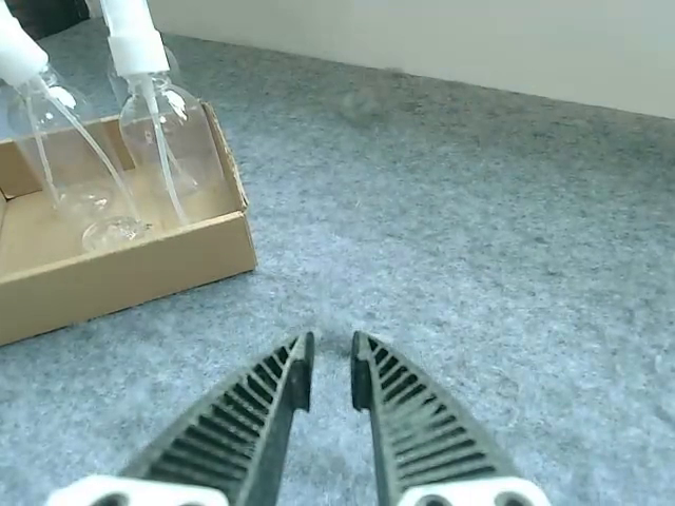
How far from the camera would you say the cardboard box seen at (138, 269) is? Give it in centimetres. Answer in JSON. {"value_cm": 23.9}
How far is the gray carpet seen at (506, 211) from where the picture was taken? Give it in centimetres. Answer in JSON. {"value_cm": 29.8}
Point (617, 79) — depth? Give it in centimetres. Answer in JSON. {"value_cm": 37.2}
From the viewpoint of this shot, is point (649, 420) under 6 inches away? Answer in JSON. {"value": false}
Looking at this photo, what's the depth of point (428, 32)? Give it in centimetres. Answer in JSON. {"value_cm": 42.4}
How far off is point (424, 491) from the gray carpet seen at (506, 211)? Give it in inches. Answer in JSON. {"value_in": 9.9}
